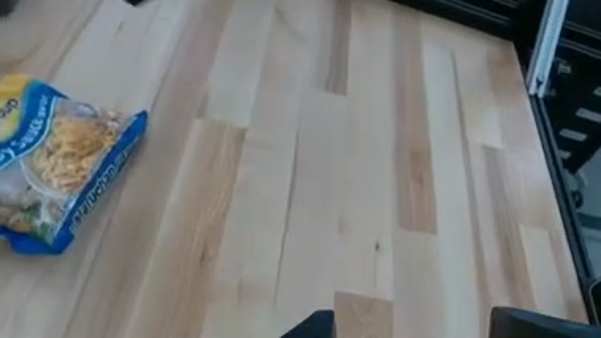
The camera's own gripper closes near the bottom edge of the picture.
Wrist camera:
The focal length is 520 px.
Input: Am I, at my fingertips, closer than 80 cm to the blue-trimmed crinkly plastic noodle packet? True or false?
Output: true
